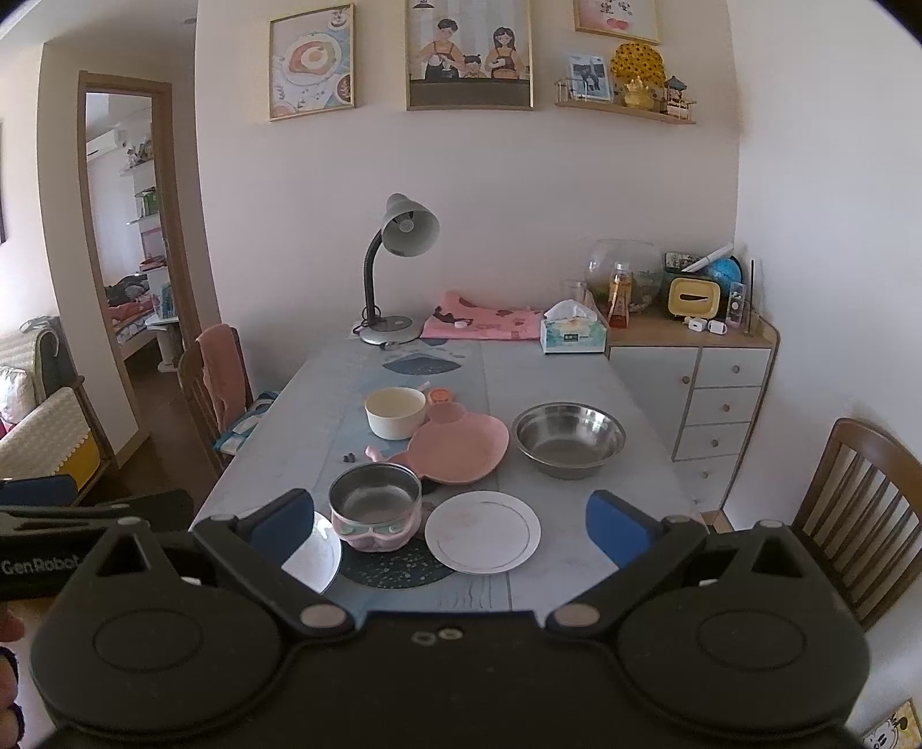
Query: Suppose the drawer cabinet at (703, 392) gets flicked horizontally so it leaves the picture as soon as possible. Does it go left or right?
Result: right
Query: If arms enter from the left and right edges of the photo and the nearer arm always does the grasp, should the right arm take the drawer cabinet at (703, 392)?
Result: yes
